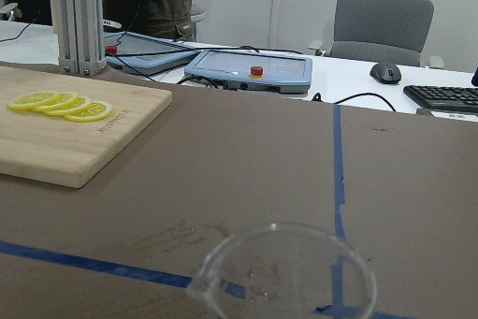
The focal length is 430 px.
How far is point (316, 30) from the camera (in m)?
2.495
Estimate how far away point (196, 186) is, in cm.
41.7
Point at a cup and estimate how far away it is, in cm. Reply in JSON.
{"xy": [280, 281], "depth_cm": 30.5}
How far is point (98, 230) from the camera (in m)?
0.347
